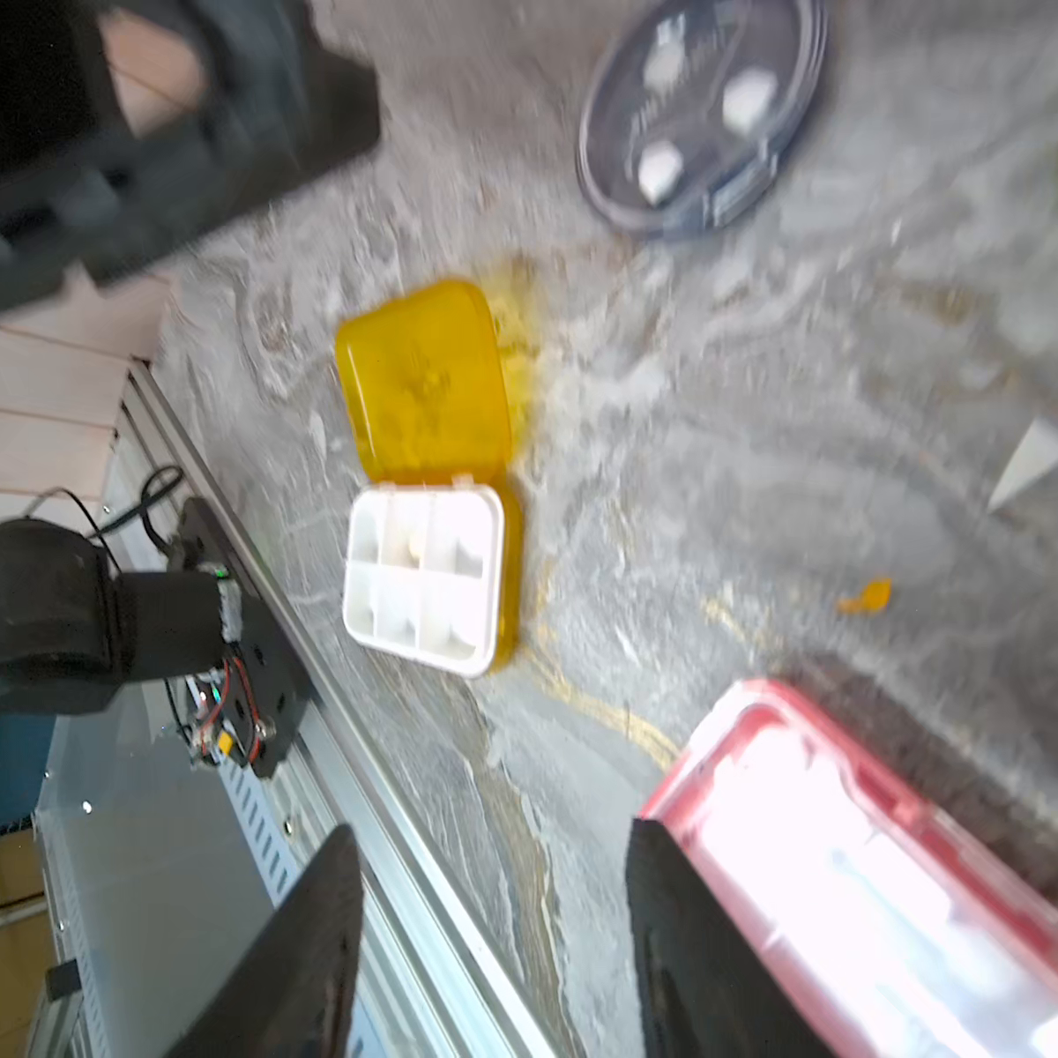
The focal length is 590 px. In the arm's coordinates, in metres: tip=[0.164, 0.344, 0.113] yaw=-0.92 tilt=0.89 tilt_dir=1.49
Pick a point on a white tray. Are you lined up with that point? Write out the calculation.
White tray: pixel (427, 538)
Where the gripper would land if lowered straight down: (719, 749)
Gap right in the picture: about -0.118 m
Gap up in the picture: about 0.056 m
Picture right, in the arm's axes = (cos(yaw), sin(yaw)) = (cos(-0.92), sin(-0.92)) = (0.606, -0.796)
Picture up, in the arm's axes = (-sin(yaw), cos(yaw)) = (0.796, 0.606)
Move = gap right * picture right + gap up * picture up = -0.118 * (0.606, -0.796) + 0.056 * (0.796, 0.606) = (-0.027, 0.128) m
Target = tip + move = (0.164, 0.344) + (-0.027, 0.128) = (0.137, 0.472) m
Distance to move = sqrt((-0.027)^2 + 0.128^2) = 0.131 m
Lined up (within 0.02 m)? 0.131 >= 0.02, so no
